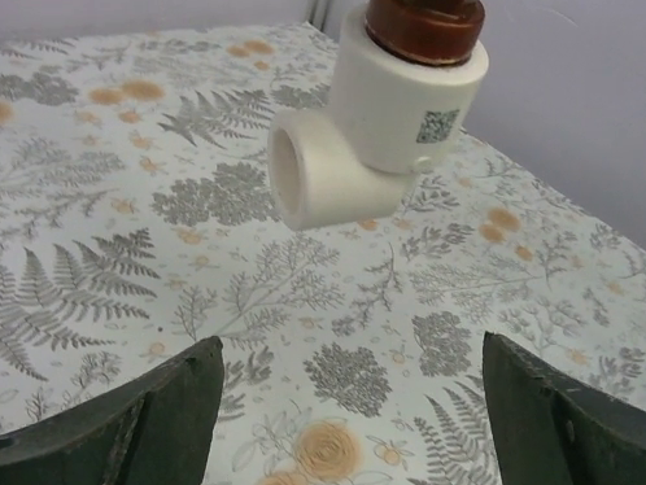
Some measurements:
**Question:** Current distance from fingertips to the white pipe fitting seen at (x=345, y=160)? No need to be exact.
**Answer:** 55 millimetres

